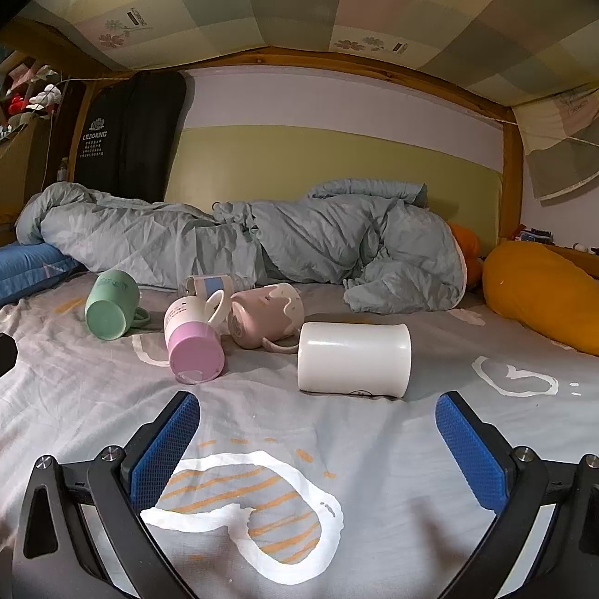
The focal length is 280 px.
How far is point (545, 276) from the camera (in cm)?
53.9
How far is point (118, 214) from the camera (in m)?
0.591
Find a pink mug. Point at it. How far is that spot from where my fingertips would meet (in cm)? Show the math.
Where the fingertips would meet: at (320, 388), depth ≈ 12.9 cm
Pink mug: at (266, 314), depth ≈ 37.5 cm
Forward = object depth - fingertip depth = 37.5 - 12.9 = 24.6 cm
Right of the fingertips ≈ -7.0 cm
Down from the fingertips ≈ -3.1 cm
Distance = √(forward² + right² + down²) = √(24.6² + (-7.0)² + (-3.1)²) = 25.8 cm
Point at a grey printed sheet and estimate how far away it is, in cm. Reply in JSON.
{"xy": [394, 519], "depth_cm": 14.2}
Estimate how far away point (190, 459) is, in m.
0.177
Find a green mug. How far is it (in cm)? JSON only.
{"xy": [112, 304], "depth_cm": 32.7}
